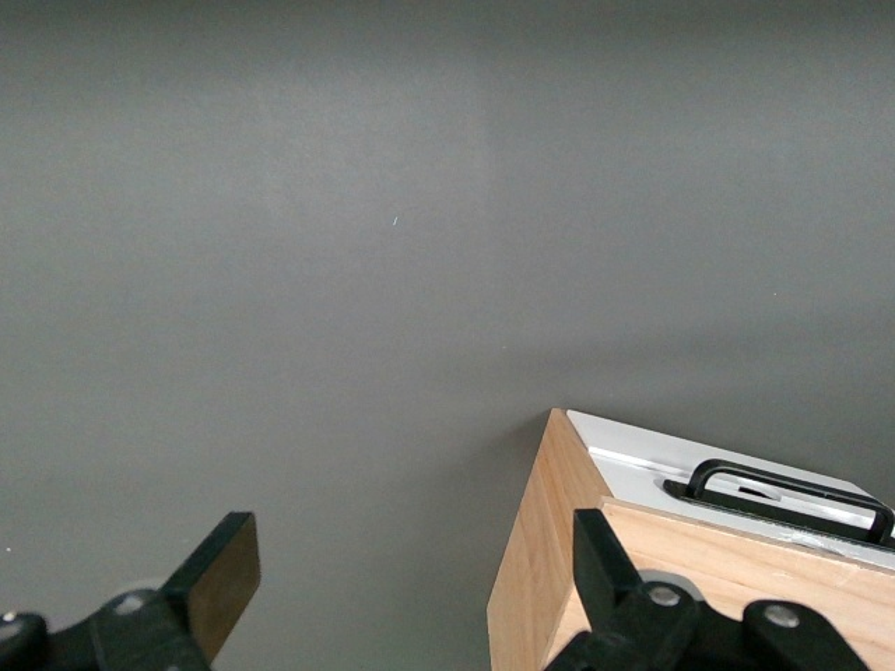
Input: How far is the black handle at <843, 496> from me, looking through this camera? Tell me briefly.
Output: 43.0 cm or so.
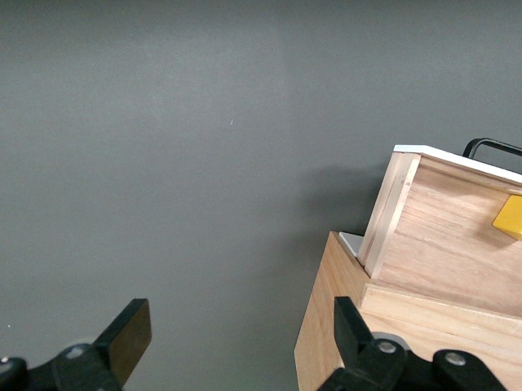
Input: How far is the black handle at <474, 144> from me, looking through this camera? Tell me briefly.
Output: 38.0 cm or so.
